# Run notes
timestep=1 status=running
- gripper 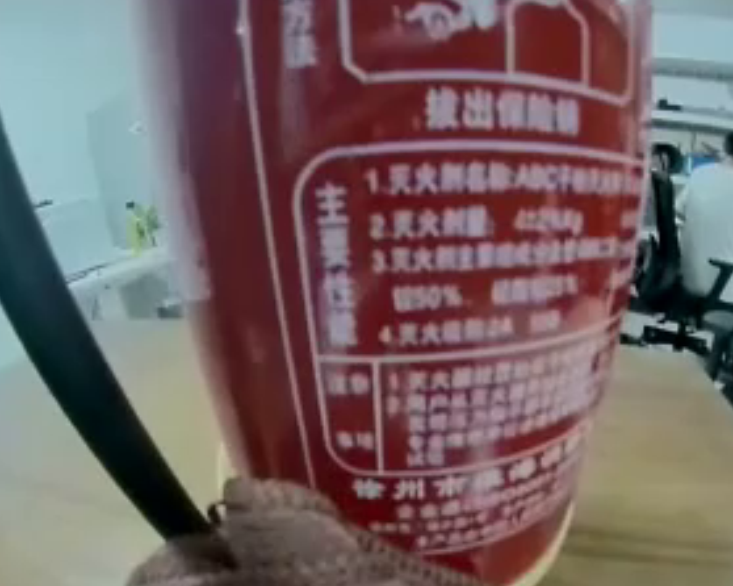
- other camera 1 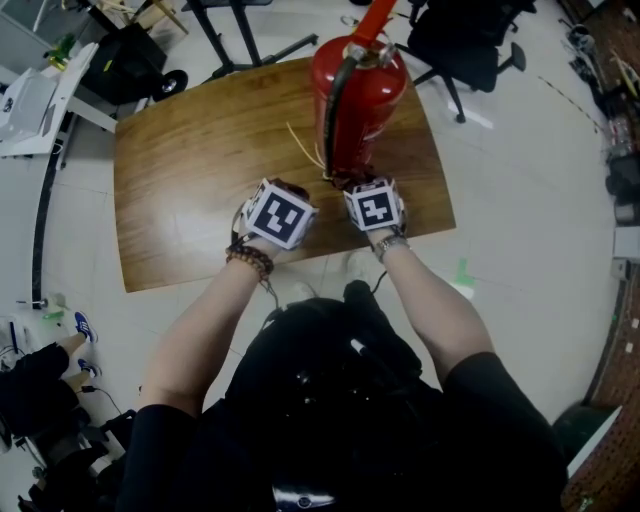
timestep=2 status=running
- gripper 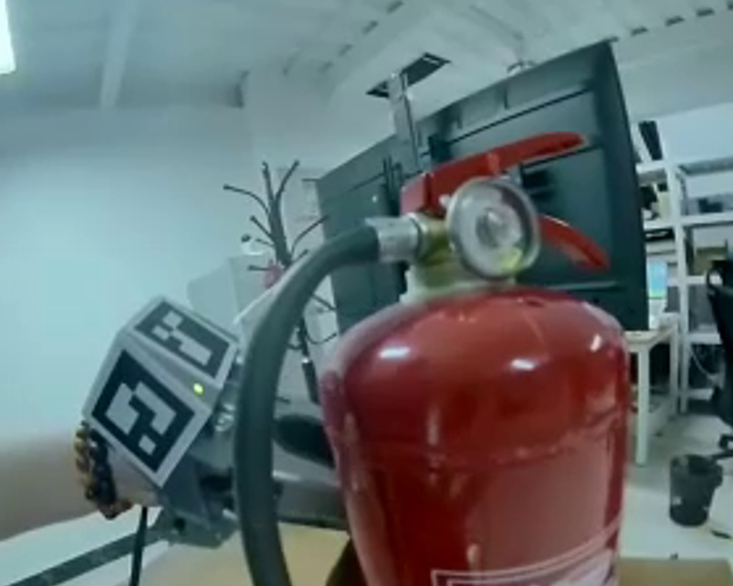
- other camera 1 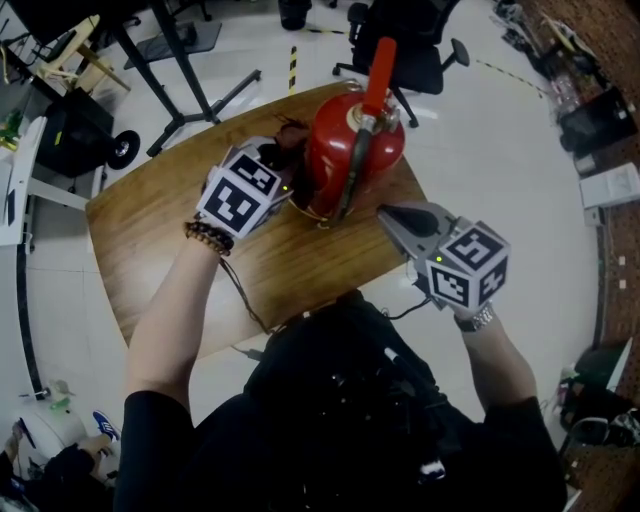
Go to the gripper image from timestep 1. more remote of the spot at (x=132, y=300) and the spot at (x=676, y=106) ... The spot at (x=676, y=106).
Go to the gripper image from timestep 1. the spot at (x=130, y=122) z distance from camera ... 65 inches.
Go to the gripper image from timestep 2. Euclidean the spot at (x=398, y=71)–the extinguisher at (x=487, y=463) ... 50 inches.
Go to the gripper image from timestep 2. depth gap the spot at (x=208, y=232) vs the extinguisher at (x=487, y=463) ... 95 inches.
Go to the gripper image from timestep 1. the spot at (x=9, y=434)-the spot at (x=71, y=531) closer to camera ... The spot at (x=71, y=531).
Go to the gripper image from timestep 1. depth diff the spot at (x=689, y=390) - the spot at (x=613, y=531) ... 6 inches.
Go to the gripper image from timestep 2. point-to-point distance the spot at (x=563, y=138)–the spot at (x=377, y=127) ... 131 inches.
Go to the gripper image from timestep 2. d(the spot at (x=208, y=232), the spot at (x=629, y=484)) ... 112 inches.
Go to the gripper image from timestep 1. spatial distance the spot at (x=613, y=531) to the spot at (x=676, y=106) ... 139 inches.
